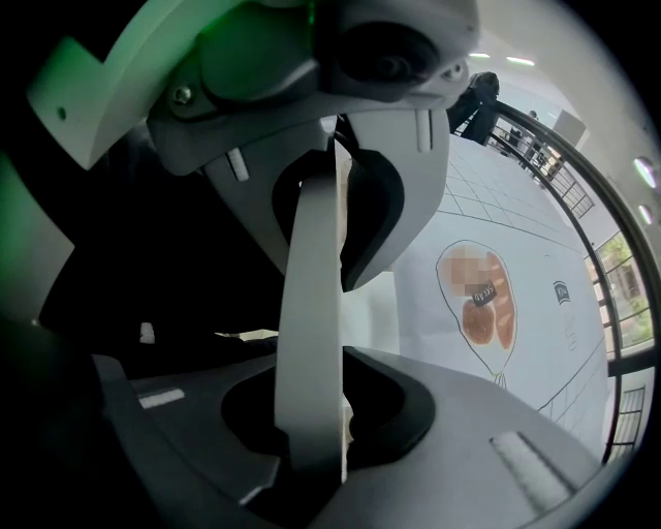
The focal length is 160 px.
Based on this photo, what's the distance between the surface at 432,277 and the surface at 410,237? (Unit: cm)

8.9 cm.

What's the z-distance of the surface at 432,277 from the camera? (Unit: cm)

15.3 cm.

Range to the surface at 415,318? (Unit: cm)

13.5 cm.

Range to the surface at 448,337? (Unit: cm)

12.3 cm.

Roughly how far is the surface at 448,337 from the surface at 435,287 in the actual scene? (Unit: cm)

5.2 cm.

